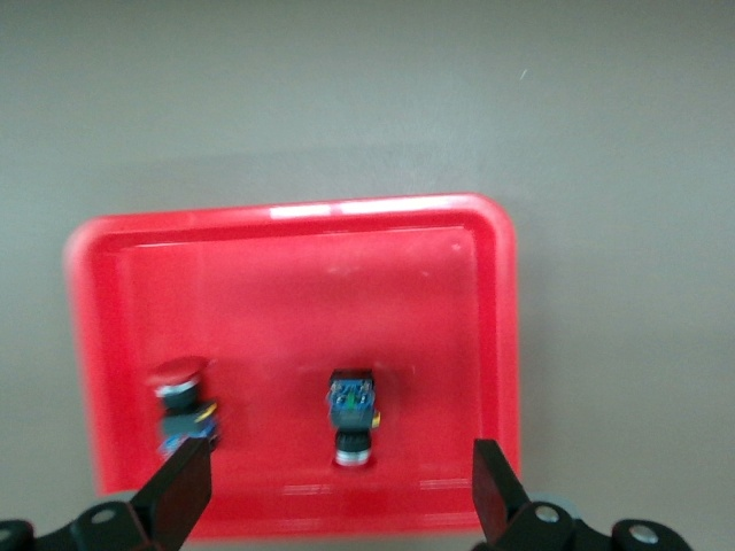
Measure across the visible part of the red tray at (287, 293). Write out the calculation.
True size ≈ 33.6 cm
Opposite edges: (86, 385), (515, 358)
Apparent size = √((515 − 86)² + (385 − 358)²) = 430 px
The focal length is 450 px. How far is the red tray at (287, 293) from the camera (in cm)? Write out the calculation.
Depth = focal length × true size ÷ apparent size = 450 × 33.6 ÷ 430 = 35.2 cm
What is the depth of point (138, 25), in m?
0.34
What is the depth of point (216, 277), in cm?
36.5
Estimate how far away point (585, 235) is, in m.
0.35
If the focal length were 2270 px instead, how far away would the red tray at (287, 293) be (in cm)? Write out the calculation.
Depth = focal length × true size ÷ apparent size = 2270 × 33.6 ÷ 430 = 177.4 cm
